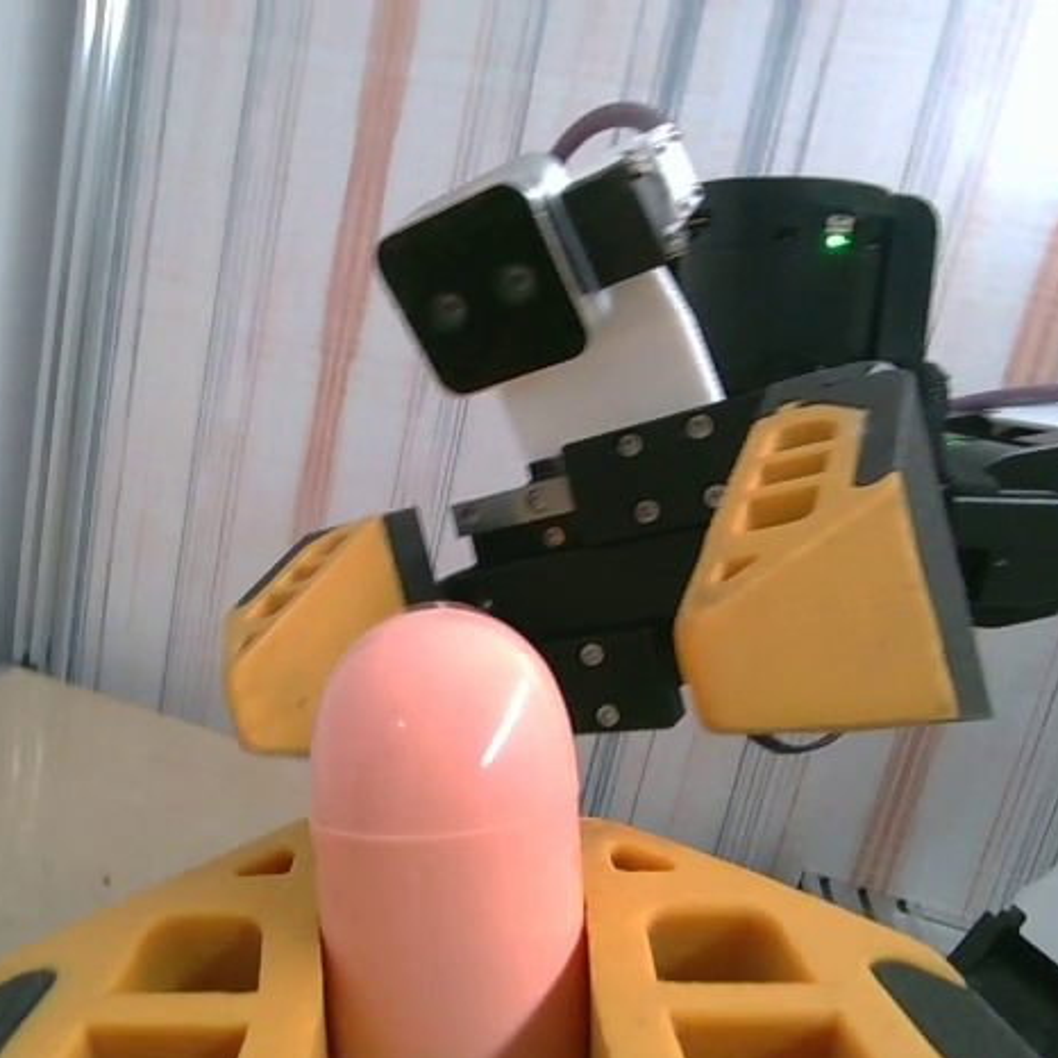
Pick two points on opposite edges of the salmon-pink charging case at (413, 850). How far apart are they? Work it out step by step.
Physical size ≈ 2.1 cm
Edges: (315, 855), (578, 844)
Size in the image = √((578 - 315)² + (855 - 844)²) = 263 px
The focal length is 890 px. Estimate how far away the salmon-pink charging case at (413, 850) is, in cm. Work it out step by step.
Distance = focal length · physical size / size in the image = 890 · 2.1 / 263 = 7.1 cm
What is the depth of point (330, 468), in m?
0.775
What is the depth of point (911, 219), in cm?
24.9
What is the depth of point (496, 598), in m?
0.220
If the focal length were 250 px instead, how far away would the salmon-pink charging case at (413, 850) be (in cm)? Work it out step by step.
Distance = focal length · physical size / size in the image = 250 · 2.1 / 263 = 2.0 cm
